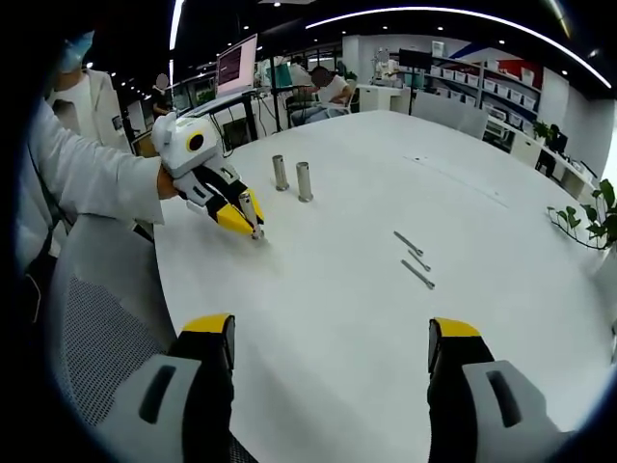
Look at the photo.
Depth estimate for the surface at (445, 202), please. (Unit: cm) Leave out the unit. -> 32.2
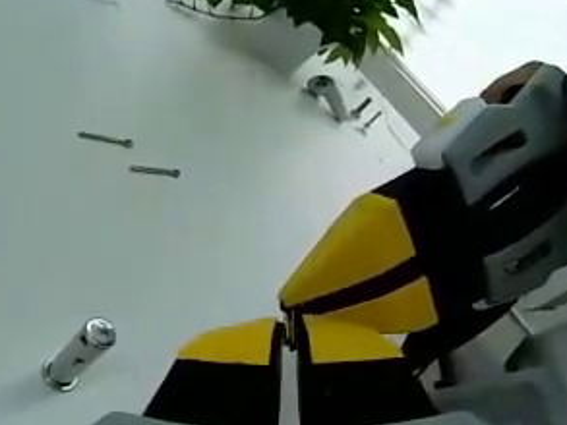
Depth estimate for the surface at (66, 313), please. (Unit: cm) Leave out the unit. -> 20.2
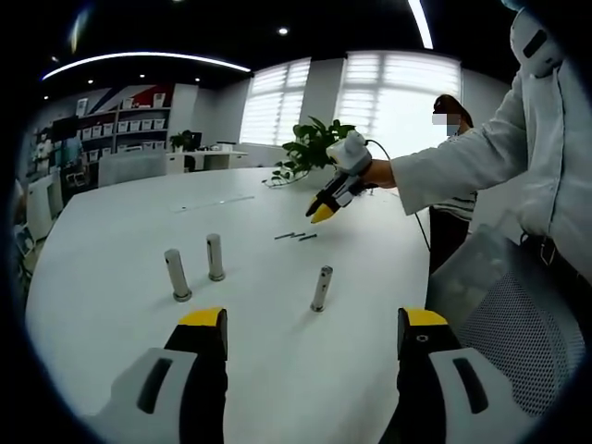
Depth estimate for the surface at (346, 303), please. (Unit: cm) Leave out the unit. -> 25.5
